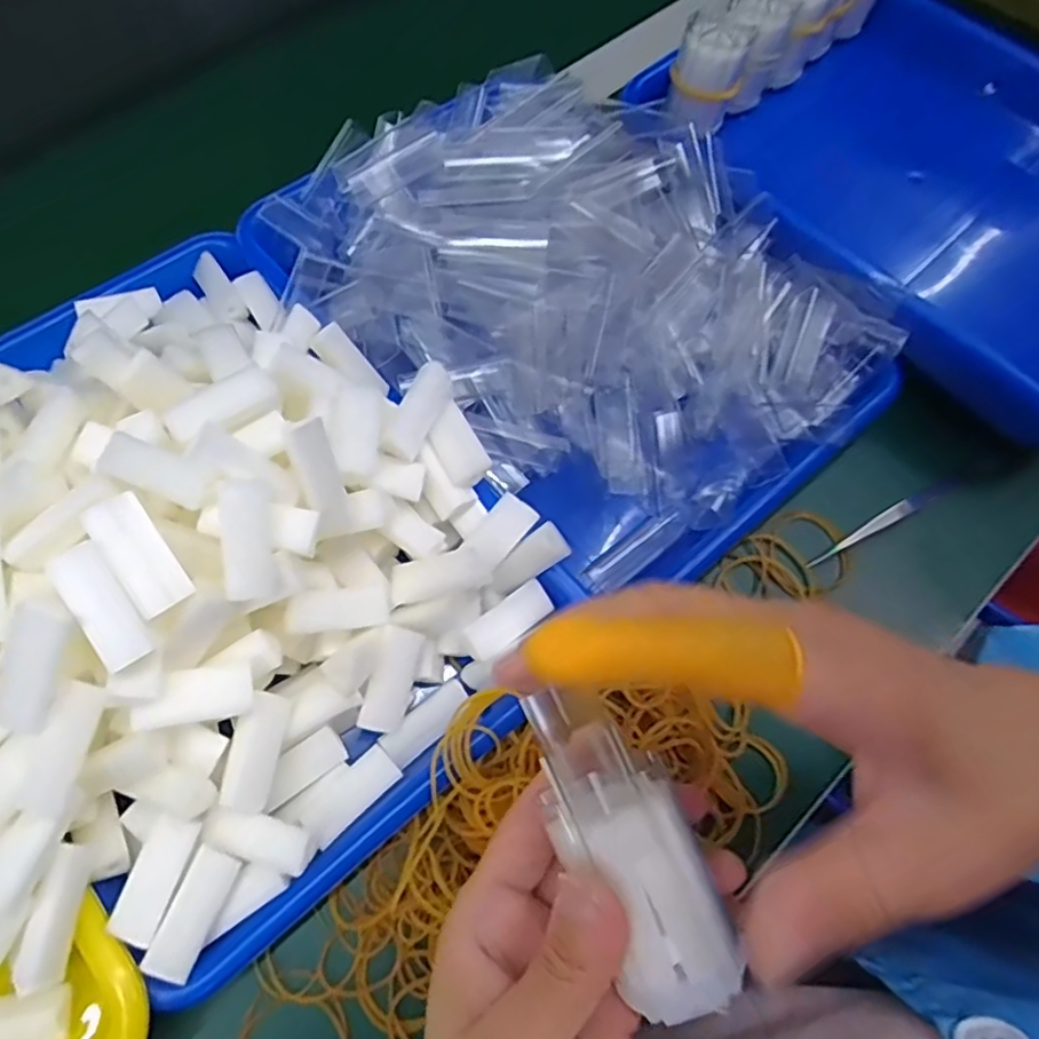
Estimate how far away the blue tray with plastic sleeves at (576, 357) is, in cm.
38.5
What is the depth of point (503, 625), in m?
0.315
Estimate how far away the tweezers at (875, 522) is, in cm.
38.8
